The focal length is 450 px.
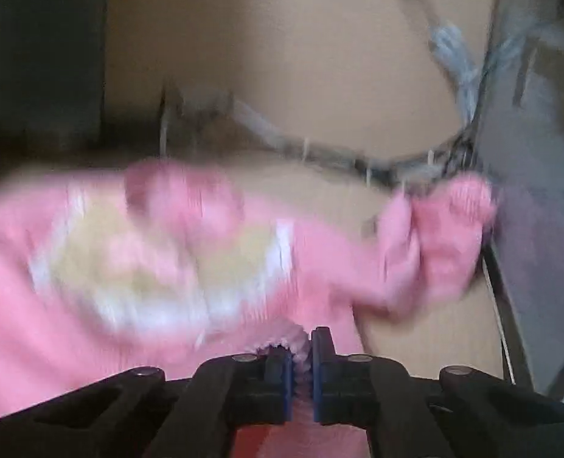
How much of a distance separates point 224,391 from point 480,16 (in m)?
0.526

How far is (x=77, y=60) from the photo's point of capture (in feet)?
1.217

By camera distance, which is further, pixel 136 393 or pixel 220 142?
pixel 220 142

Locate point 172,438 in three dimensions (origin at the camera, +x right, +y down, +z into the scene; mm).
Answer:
(-17, 32, 64)

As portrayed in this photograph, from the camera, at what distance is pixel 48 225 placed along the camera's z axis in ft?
1.176

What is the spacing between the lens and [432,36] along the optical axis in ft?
1.563

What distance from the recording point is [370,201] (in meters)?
0.490

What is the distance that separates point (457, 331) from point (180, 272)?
21.2 cm

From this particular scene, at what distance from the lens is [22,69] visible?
0.383 meters

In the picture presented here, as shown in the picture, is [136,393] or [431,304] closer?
[136,393]

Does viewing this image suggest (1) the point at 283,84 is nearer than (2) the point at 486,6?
No

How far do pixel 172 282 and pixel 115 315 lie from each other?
0.158 feet

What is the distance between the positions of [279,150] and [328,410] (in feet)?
1.618

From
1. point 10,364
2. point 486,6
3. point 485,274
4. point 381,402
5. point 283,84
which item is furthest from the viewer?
point 283,84

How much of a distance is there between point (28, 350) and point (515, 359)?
0.329m

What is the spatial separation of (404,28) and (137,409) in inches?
20.59

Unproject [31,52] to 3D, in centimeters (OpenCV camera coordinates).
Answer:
(-24.5, -17.2, 37.4)

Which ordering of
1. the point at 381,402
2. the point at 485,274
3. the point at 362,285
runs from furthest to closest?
the point at 485,274, the point at 362,285, the point at 381,402

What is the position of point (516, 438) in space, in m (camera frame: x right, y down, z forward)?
(0.036, 0.033, 0.060)

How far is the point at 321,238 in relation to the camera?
1.176 ft

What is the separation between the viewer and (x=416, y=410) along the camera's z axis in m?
0.070

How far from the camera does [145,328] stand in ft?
0.940

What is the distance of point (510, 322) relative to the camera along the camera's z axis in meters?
0.296
